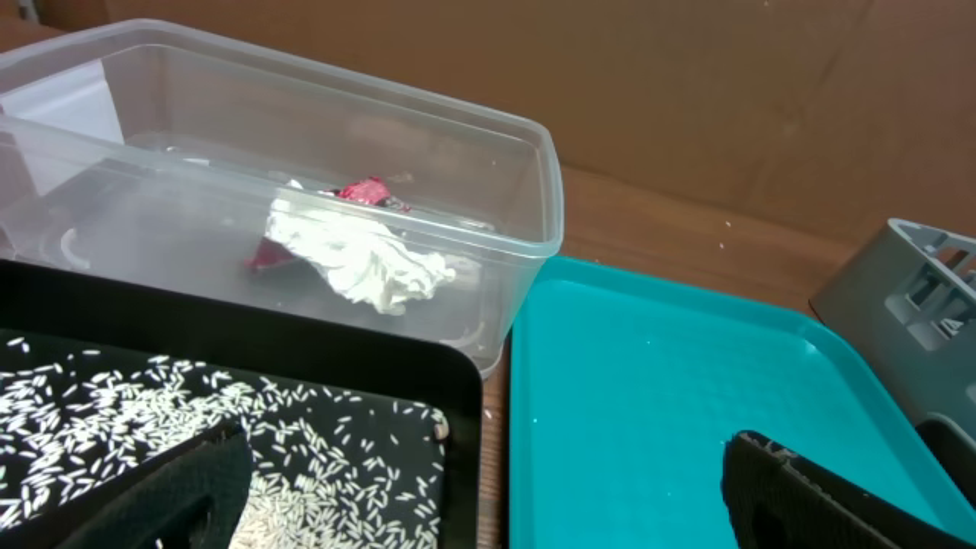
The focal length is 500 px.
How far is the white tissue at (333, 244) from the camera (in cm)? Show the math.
Physical size ≈ 9.3 cm
Opposite edges: (271, 212), (432, 296)
Size in pixels = √((432 − 271)² + (296 − 212)²) = 182 px
Distance = focal length × physical size / size in pixels = 500 × 9.3 / 182 = 25.5 cm
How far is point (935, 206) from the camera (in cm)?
60.2
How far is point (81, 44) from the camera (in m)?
0.306
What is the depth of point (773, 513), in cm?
8.0
